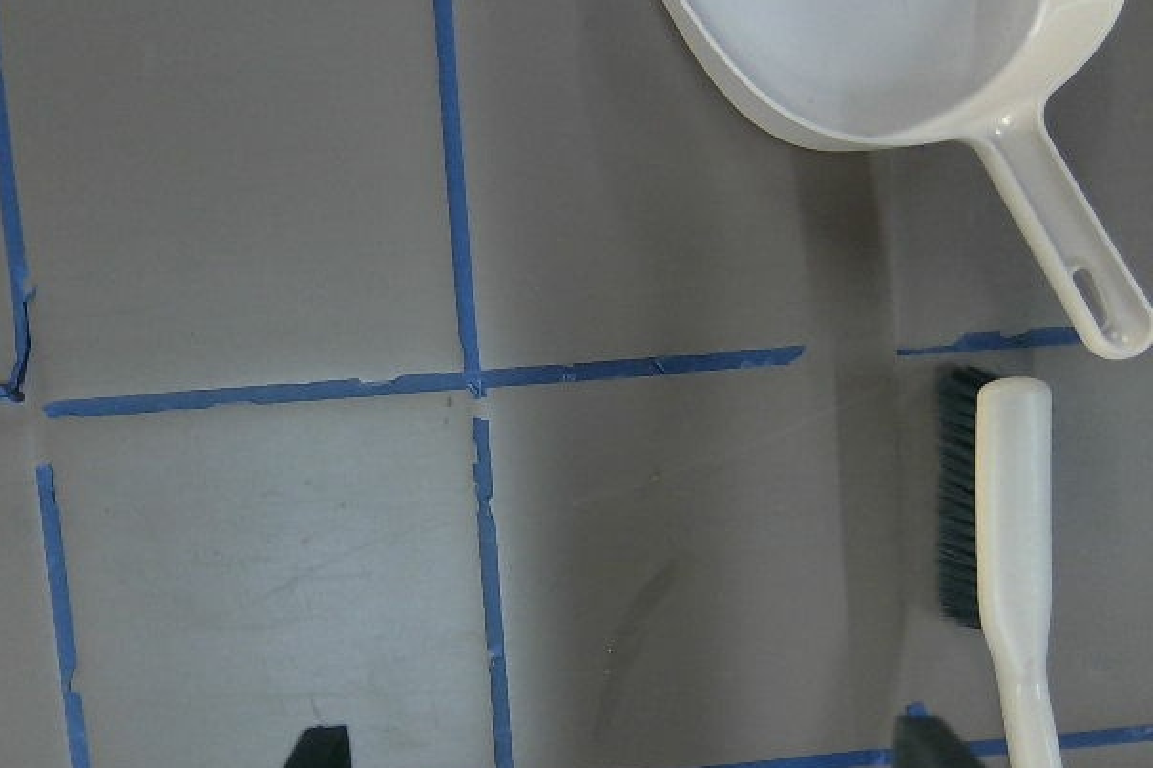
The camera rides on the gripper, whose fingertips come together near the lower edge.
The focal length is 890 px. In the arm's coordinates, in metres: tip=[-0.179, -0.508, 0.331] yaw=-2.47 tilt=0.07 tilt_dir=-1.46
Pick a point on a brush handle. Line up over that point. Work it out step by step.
Brush handle: at (1014, 405)
Where the gripper would land: (550, 500)
Error right in the image ≈ 0.236 m
Error up in the image ≈ 0.050 m
Image right, in the arm's axes = (cos(yaw), sin(yaw)) = (cos(-2.47), sin(-2.47)) = (-0.783, -0.622)
Image up, in the arm's axes = (-sin(yaw), cos(yaw)) = (0.622, -0.783)
Move = error right × image right + error up × image up = 0.236 × (-0.783, -0.622) + 0.050 × (0.622, -0.783) = (-0.154, -0.186) m
New position = tip + move = (-0.179, -0.508) + (-0.154, -0.186) = (-0.333, -0.694) m
Distance to move = √((-0.154)² + (-0.186)²) = 0.241 m
Lined up already (within 0.02 m)? 0.241 ≥ 0.02, so no
